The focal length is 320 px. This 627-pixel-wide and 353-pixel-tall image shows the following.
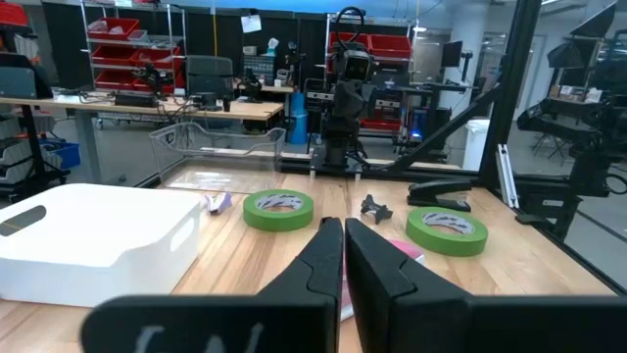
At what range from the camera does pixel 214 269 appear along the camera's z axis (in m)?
0.399

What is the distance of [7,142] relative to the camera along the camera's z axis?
231.9cm

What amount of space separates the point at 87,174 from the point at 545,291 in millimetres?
3136

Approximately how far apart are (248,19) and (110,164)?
9.296ft

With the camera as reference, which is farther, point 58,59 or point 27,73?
point 58,59

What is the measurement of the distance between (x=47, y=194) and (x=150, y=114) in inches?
73.64

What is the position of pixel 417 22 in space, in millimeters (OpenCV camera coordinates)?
(1420, -2196, 4399)

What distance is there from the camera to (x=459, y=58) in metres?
3.793

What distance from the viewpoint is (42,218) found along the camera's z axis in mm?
389

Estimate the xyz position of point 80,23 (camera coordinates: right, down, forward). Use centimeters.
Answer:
(-336.4, -223.4, 448.4)

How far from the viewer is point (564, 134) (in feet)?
2.670

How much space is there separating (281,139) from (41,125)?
294.8 centimetres

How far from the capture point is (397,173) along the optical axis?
2.488 ft

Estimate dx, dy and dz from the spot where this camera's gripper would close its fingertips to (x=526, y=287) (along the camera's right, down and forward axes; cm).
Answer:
(25.7, 11.8, 28.8)

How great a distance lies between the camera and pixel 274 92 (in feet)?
14.475

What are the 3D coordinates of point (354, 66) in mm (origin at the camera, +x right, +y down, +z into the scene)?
(70, -209, 586)

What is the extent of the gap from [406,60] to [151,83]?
10.733 feet

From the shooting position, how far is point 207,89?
3.448 m

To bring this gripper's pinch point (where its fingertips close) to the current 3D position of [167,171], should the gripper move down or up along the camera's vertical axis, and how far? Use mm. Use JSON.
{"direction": "up", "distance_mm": 36}

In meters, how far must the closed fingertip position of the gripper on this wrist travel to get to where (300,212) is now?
0.410

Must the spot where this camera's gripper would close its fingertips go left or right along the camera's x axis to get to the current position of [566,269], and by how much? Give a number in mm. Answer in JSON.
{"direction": "right", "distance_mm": 344}

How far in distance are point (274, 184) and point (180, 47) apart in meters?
4.883

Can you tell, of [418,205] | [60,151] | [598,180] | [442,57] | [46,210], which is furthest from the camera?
[442,57]

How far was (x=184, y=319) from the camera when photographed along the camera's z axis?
3.4 cm

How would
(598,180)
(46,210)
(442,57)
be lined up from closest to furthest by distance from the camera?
(46,210) < (598,180) < (442,57)

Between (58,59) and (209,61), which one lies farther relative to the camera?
(58,59)

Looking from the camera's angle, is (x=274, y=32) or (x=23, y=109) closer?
(x=23, y=109)
